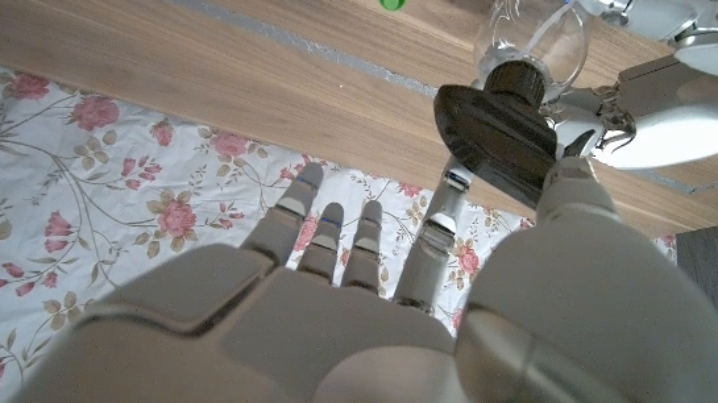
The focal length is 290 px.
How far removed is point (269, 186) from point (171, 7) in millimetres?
285

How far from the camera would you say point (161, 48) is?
422 mm

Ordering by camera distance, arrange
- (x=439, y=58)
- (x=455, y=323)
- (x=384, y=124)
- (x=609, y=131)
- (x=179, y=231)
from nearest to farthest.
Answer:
(x=609, y=131) < (x=439, y=58) < (x=384, y=124) < (x=179, y=231) < (x=455, y=323)

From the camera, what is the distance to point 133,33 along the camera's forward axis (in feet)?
1.34

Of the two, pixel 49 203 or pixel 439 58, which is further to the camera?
pixel 49 203

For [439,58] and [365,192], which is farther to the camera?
[365,192]

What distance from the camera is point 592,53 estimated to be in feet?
1.00

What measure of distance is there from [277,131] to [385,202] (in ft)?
0.82

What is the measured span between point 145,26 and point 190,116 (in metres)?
0.17

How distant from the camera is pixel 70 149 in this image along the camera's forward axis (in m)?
0.52

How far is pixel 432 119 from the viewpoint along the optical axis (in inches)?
17.61

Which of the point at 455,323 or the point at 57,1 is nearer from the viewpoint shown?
the point at 57,1

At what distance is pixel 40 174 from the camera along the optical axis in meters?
0.50

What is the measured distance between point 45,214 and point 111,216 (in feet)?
0.24

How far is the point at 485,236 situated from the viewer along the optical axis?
673 millimetres

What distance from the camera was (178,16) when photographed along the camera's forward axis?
0.37m

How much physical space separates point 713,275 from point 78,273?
2.34 meters

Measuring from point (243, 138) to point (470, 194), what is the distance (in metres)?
0.49

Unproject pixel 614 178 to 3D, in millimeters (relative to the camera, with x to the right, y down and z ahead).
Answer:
(476, -40, 501)

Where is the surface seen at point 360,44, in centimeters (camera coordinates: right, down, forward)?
(0.4, -16.9, 35.6)

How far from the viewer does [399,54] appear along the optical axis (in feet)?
1.17

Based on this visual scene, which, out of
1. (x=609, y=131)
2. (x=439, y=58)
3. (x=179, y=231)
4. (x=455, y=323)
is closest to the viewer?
(x=609, y=131)

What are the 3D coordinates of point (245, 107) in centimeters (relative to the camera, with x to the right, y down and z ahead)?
(-17.9, -13.8, 50.3)
